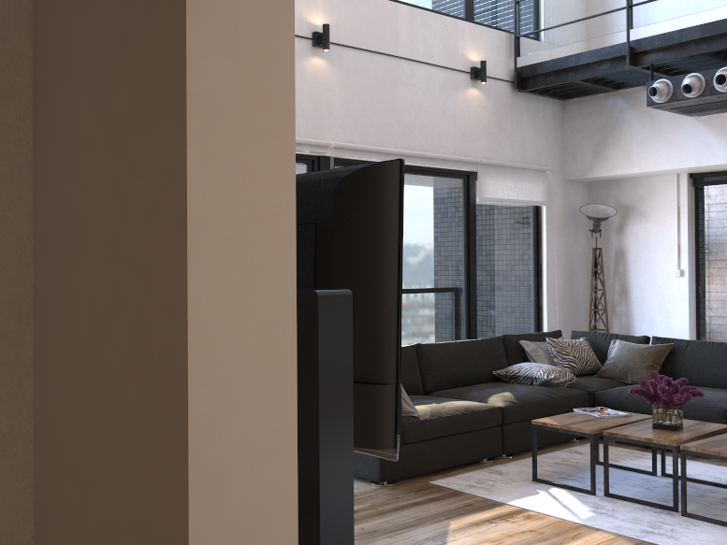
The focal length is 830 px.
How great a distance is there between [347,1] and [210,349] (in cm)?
571

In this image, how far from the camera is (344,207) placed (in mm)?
2143

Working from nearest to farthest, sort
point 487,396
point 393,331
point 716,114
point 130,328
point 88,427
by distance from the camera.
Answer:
point 130,328 < point 88,427 < point 393,331 < point 487,396 < point 716,114

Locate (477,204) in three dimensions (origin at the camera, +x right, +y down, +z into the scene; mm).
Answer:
(983, -590, 7202)

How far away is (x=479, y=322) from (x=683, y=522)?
10.7 feet

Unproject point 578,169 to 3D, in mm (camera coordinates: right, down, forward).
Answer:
(1992, -956, 7778)

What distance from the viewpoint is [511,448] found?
5.40 meters

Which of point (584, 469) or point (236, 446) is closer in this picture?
point (236, 446)

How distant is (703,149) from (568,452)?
2.95 m

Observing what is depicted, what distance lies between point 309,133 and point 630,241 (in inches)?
140

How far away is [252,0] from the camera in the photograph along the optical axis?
811 mm

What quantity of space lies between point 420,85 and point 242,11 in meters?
5.97

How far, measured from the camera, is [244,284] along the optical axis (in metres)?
0.81

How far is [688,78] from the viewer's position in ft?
20.3

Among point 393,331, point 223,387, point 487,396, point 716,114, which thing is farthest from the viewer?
point 716,114

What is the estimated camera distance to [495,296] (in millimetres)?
7360

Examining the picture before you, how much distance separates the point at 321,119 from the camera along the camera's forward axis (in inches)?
234

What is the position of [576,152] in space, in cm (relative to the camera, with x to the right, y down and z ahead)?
(198, -111, 779)

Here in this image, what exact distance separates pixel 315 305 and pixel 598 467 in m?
4.25

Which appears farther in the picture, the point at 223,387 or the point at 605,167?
the point at 605,167

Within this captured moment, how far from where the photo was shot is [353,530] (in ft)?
4.63

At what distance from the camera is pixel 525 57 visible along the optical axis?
7514 mm

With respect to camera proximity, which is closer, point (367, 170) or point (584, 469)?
point (367, 170)
